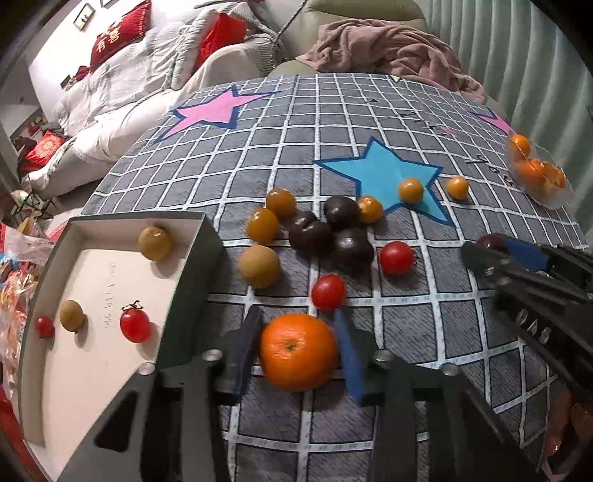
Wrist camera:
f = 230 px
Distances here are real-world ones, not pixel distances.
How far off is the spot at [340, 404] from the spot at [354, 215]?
About 4.5 inches.

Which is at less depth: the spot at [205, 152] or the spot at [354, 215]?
The spot at [354, 215].

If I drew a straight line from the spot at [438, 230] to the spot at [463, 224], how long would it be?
About 1.2 inches.

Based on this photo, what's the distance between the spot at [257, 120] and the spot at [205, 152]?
About 3.5 inches.

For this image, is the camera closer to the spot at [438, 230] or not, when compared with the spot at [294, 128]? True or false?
True.

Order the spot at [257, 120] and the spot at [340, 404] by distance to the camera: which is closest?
The spot at [340, 404].

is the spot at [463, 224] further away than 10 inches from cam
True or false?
False.

